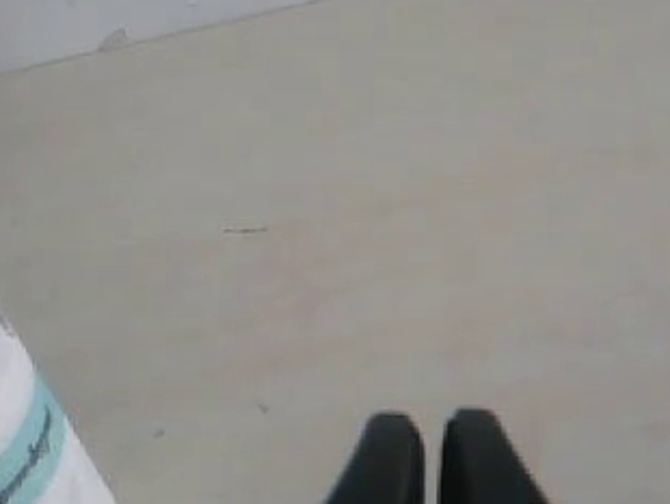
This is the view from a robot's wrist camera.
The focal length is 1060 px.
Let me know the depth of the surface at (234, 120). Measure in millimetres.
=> 584 millimetres
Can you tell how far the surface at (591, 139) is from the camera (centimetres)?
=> 47 centimetres
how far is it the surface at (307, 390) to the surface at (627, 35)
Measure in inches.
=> 11 inches
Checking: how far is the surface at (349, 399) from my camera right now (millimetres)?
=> 387 millimetres
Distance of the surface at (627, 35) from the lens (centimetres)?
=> 54 centimetres
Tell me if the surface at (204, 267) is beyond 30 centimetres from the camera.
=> Yes
